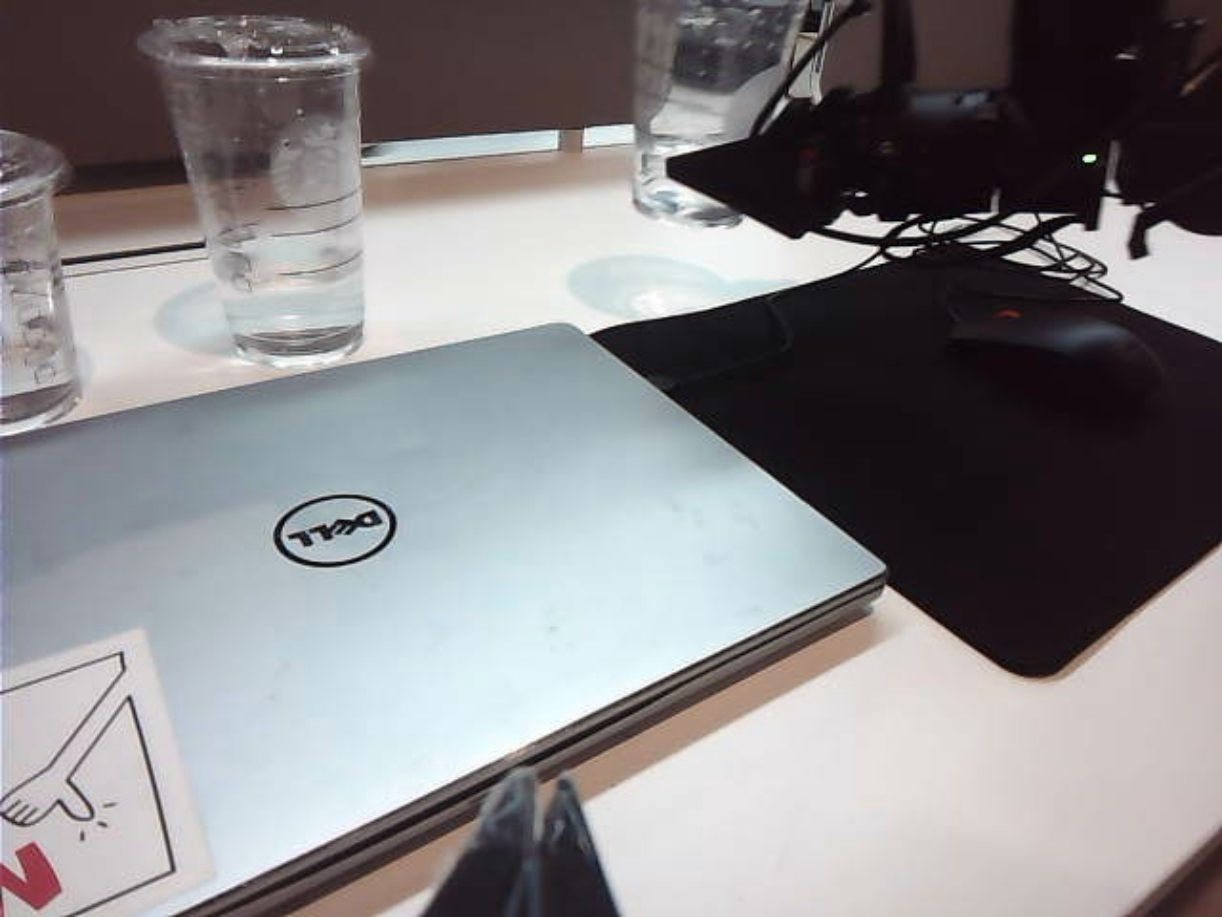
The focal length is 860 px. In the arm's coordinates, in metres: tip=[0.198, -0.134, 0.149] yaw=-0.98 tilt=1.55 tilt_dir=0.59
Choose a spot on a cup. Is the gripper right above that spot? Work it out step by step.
Cup: pixel (705, 98)
Where the gripper would land: below the image
Offset right in the image ~ 0.044 m
Offset up in the image ~ 0.386 m
Image right, in the arm's axes = (cos(yaw), sin(yaw)) = (cos(-0.98), sin(-0.98)) = (0.557, -0.830)
Image up, in the arm's axes = (-sin(yaw), cos(yaw)) = (0.830, 0.557)
Move = offset right * image right + offset up * image up = 0.044 * (0.557, -0.830) + 0.386 * (0.830, 0.557) = (0.345, 0.178) m
Target = tip + move = (0.198, -0.134) + (0.345, 0.178) = (0.543, 0.044) m
Length of the move = sqrt(0.345**2 + 0.178**2) = 0.388 m
Lined up (within 0.02 m)? 0.388 >= 0.02, so no
